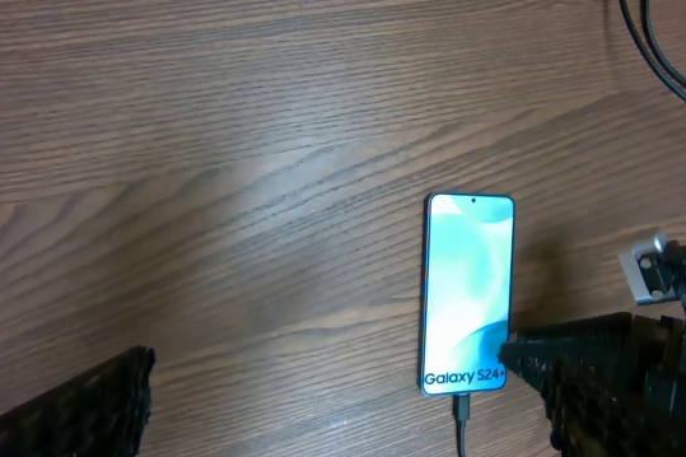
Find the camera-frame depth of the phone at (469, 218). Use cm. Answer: 32.1
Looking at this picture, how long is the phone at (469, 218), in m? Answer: 0.156
